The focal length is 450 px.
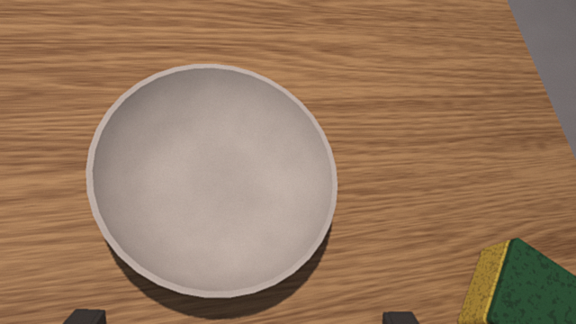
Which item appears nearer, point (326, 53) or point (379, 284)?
point (379, 284)

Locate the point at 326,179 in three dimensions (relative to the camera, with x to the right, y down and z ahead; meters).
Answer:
(0.022, 0.010, 0.262)

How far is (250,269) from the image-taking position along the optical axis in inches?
9.45

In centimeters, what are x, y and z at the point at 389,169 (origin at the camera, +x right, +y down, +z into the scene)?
(7.0, 0.5, 30.8)

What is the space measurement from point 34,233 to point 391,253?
20.6 centimetres

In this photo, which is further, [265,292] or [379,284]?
[379,284]

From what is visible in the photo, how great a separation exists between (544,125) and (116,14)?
1.112 ft

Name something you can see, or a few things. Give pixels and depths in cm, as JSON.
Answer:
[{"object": "bowl", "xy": [211, 180], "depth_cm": 26.6}, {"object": "sponge", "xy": [518, 288], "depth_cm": 26.1}]

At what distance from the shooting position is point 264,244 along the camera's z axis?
255mm

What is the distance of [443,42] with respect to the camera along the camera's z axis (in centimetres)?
37.1

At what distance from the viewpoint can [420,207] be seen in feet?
0.996

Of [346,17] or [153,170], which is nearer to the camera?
[153,170]

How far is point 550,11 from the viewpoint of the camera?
1490 millimetres

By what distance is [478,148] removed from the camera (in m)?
0.338

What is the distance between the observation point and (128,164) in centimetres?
24.8

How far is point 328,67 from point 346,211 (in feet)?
0.360

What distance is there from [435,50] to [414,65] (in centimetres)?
2.8

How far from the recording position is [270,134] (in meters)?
0.282
